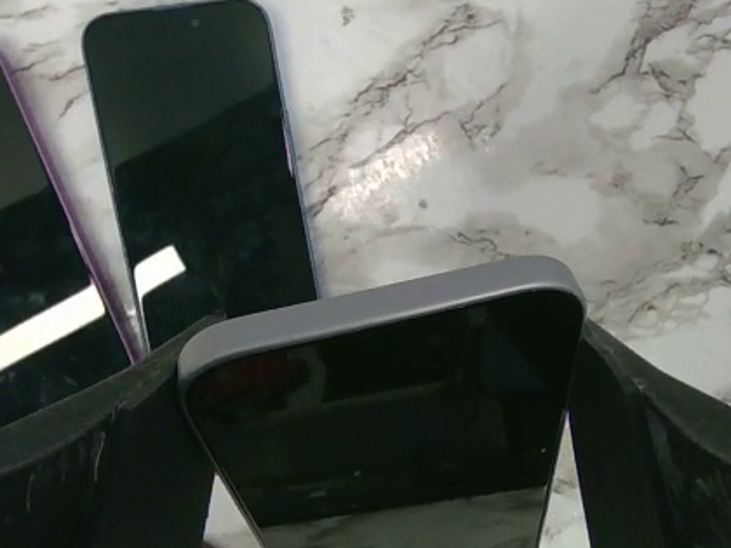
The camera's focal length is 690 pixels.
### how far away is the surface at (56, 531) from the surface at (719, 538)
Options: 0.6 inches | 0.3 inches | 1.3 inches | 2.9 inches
2.9 inches

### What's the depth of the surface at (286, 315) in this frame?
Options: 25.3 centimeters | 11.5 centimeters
11.5 centimeters

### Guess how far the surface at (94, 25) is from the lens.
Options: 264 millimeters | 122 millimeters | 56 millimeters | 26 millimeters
264 millimeters

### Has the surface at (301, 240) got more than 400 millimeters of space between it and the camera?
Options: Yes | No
No

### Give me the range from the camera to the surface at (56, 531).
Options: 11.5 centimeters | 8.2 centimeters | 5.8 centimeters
8.2 centimeters

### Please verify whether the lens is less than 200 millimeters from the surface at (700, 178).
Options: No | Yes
No

